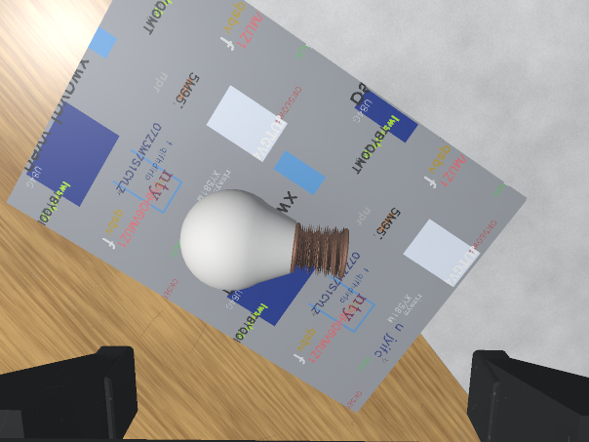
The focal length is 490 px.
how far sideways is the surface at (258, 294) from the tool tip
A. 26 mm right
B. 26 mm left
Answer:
B
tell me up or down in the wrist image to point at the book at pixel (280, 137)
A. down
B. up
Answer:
B
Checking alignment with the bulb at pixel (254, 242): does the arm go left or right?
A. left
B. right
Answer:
A
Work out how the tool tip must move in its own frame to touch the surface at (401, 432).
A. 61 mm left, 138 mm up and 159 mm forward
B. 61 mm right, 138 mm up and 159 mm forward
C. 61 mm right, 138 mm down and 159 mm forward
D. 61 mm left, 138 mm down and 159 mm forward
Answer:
C
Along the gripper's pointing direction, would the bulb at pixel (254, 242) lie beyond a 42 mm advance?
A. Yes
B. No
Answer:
A
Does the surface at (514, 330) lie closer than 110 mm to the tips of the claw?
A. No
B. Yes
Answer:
A
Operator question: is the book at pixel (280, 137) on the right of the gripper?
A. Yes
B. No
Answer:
B
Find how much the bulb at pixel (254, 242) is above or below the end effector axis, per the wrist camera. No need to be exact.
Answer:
8 mm up
